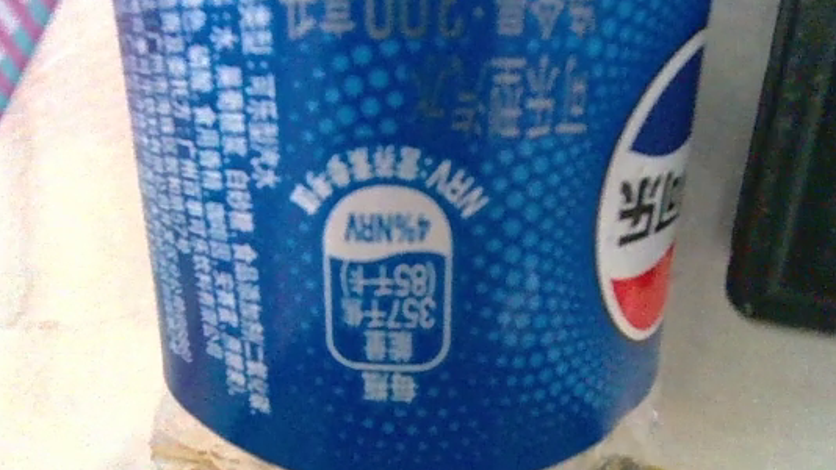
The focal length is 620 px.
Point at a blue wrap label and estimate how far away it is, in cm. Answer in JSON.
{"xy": [412, 101], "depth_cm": 5.1}
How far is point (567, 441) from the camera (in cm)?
6.4
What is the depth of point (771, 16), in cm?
8.9
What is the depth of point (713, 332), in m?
0.098
